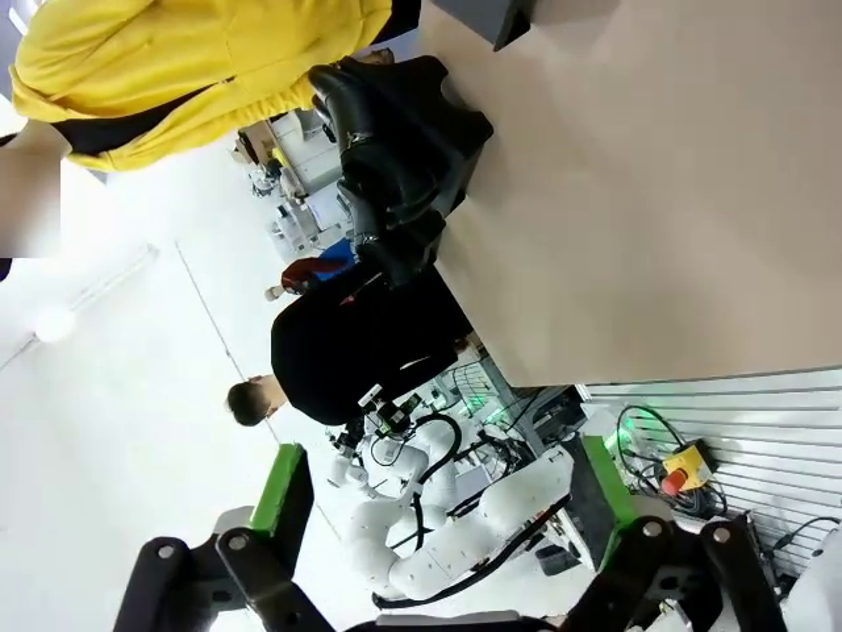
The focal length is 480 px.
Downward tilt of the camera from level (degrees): 10
